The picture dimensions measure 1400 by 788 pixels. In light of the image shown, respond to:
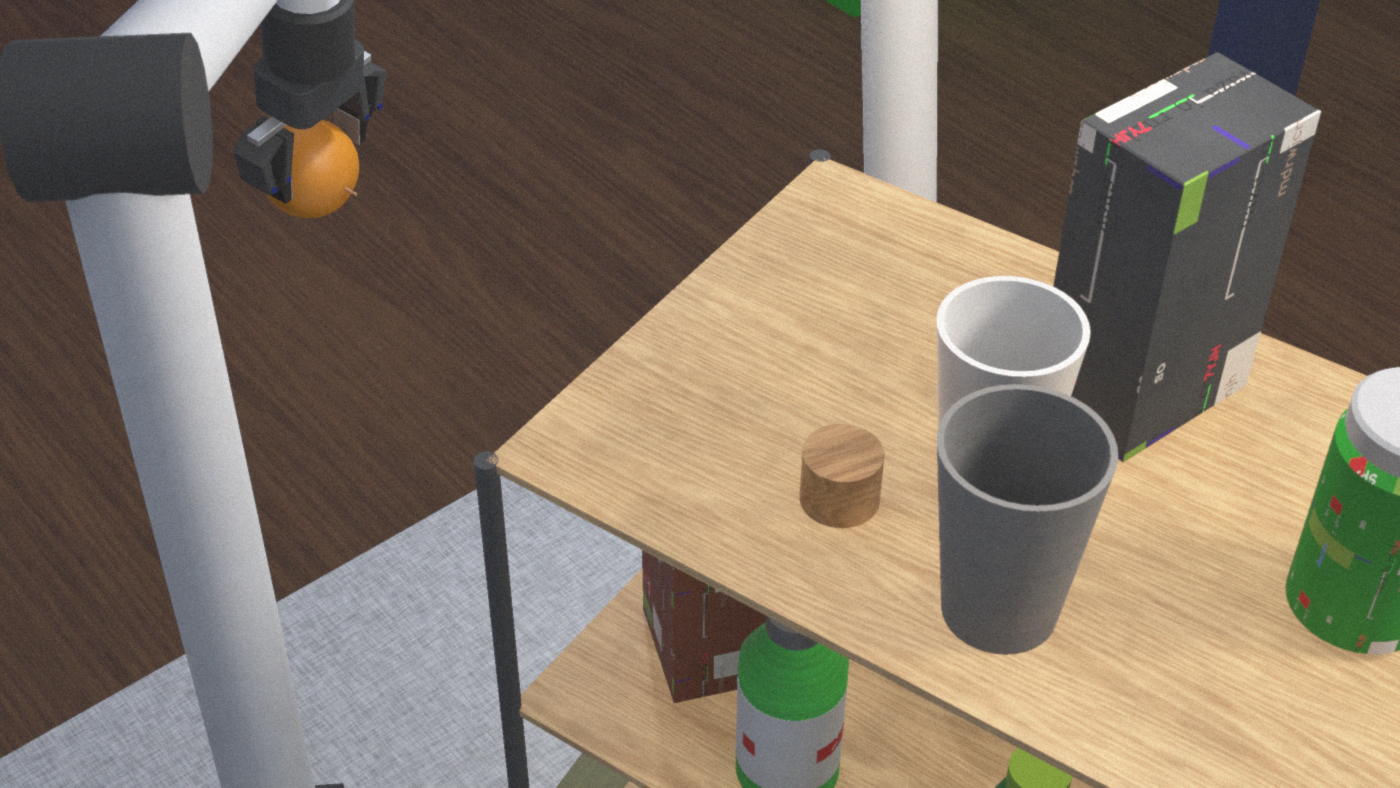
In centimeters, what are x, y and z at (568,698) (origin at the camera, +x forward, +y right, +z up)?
(107.0, -7.3, -17.0)

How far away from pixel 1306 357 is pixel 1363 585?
20.6 centimetres

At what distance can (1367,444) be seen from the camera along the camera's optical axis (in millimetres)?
778

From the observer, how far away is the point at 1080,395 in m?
0.939

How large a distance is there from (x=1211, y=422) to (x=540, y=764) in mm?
536

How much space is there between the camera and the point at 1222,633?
0.858 meters

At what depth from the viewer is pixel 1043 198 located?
2775 millimetres

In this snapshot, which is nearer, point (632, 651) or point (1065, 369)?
point (1065, 369)

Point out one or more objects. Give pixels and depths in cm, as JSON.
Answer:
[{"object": "box", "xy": [1179, 241], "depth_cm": 84.5}, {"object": "cylinder", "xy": [841, 475], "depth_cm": 88.5}]

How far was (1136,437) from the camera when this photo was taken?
0.928m

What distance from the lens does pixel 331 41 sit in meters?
1.283

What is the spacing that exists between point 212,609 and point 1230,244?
0.506 meters

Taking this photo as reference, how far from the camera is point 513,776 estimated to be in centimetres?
110.2

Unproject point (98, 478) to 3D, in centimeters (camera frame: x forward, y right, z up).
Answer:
(235.3, -73.7, -10.4)

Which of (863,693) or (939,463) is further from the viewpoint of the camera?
(863,693)

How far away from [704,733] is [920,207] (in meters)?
0.317

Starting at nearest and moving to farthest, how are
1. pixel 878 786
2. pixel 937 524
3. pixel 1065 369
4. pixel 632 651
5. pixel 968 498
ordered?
pixel 968 498, pixel 1065 369, pixel 937 524, pixel 878 786, pixel 632 651

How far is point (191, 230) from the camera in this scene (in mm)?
792
